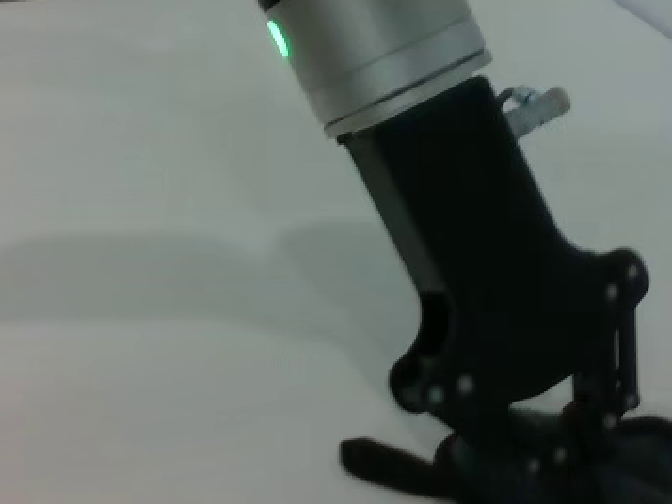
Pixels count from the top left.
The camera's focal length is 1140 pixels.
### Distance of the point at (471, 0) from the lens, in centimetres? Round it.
77

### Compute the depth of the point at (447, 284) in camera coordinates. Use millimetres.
317

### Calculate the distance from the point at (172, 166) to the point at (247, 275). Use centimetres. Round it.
10

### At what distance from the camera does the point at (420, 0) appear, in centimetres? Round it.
30

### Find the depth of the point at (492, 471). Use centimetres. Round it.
35

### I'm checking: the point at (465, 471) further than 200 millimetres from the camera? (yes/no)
yes

